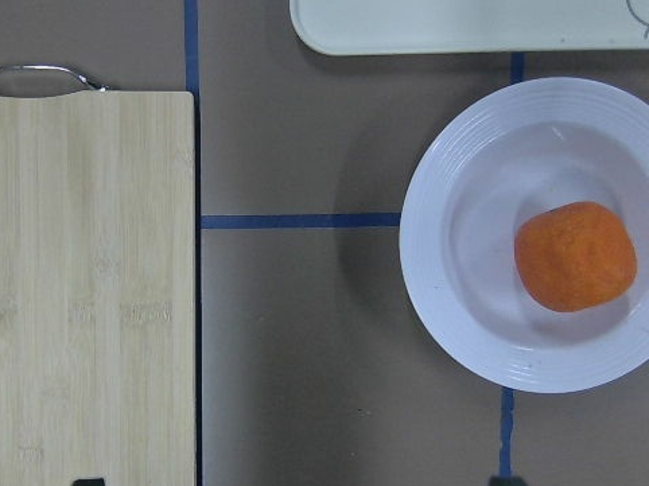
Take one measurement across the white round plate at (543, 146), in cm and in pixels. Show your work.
Actual span: about 21.9 cm
Edge pixels: (535, 80), (535, 391)
Span in pixels = 391 - 80 = 311 px
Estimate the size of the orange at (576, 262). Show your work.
Actual span: about 6.8 cm
Edge pixels: (558, 207), (591, 306)
Span in pixels = sqrt((591 - 558)^2 + (306 - 207)^2) = 104 px
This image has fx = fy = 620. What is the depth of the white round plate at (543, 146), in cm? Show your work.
Depth = focal length * actual span / span in pixels = 620 * 21.9 / 311 = 43.7 cm
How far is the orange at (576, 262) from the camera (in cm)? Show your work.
Depth = focal length * actual span / span in pixels = 620 * 6.8 / 104 = 40.5 cm
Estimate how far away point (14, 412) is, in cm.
45.6
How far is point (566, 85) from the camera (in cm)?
42.9
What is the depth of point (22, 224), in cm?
44.7
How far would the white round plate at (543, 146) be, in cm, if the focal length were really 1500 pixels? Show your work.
Depth = focal length * actual span / span in pixels = 1500 * 21.9 / 311 = 105.6 cm
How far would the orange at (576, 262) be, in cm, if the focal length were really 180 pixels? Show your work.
Depth = focal length * actual span / span in pixels = 180 * 6.8 / 104 = 11.8 cm
